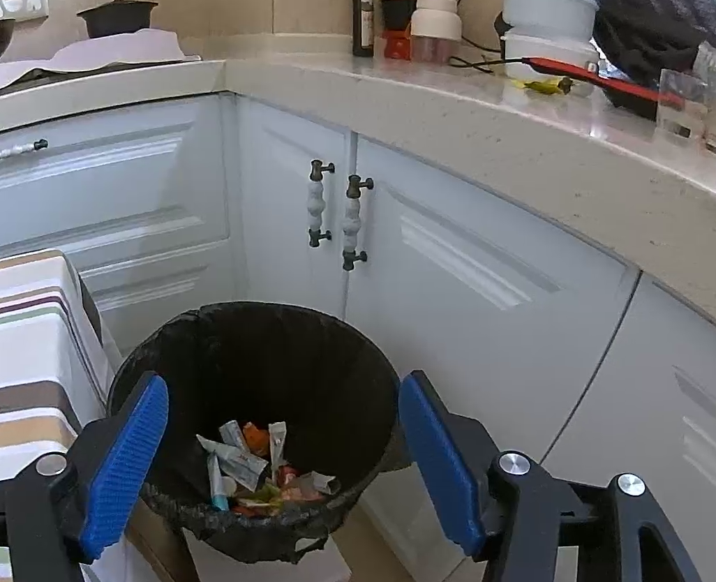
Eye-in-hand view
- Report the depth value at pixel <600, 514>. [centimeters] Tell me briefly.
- Along the camera's viewing axis, pixel <600, 514> is 7 cm out.
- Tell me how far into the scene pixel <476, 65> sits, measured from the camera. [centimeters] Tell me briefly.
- Relative to the camera, pixel <476, 65> sits at a depth of 74 cm.
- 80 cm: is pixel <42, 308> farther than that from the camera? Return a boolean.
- false
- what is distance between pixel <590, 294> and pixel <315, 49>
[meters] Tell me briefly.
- Pixel <590, 294> and pixel <315, 49> are 0.80 m apart.
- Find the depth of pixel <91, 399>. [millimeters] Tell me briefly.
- In camera coordinates, pixel <91, 399> has a depth of 345 mm.
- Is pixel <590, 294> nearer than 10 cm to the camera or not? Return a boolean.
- false
